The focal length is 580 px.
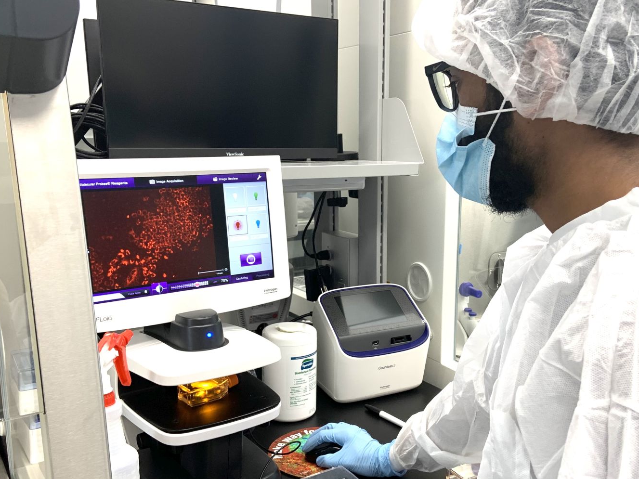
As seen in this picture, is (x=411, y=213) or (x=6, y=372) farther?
(x=411, y=213)

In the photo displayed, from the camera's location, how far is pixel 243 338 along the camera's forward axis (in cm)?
109

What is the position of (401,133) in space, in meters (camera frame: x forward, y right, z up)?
(1.53, 0.22, 0.28)

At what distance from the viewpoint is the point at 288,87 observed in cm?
144

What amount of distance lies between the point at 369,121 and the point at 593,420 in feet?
3.78

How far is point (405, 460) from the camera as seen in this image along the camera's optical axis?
107 centimetres

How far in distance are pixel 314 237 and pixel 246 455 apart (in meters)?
0.86

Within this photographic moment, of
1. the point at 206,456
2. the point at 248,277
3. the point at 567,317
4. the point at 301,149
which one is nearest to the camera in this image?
the point at 567,317

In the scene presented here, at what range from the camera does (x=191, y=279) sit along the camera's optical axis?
45.8 inches

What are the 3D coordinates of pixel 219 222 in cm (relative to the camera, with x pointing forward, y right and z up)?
(120, -20, 3)

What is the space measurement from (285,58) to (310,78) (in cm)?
8

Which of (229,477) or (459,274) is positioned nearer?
(229,477)

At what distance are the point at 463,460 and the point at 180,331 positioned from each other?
562 millimetres

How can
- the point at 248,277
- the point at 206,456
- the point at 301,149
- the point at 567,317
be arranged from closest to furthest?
the point at 567,317 → the point at 206,456 → the point at 248,277 → the point at 301,149

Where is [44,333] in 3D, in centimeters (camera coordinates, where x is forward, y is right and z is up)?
(44, -20, -7)

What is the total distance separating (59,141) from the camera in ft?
1.44

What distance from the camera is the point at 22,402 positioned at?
2.04ft

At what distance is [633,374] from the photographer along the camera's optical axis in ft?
1.95

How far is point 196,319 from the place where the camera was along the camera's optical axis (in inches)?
40.0

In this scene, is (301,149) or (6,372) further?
(301,149)

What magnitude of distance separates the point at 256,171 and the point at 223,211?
111 mm

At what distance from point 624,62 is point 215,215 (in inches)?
30.4

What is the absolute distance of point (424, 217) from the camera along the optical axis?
1608 millimetres
